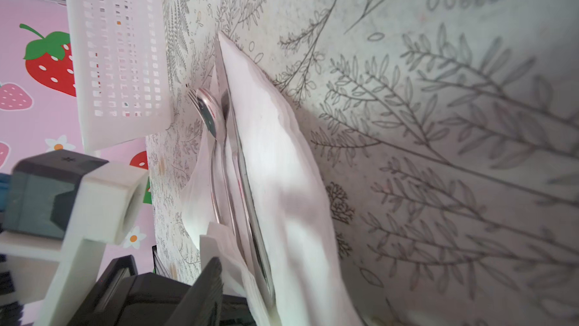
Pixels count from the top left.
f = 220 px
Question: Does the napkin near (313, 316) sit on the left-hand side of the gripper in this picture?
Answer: no

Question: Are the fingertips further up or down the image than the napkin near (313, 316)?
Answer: up

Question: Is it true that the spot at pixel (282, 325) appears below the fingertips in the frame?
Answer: yes

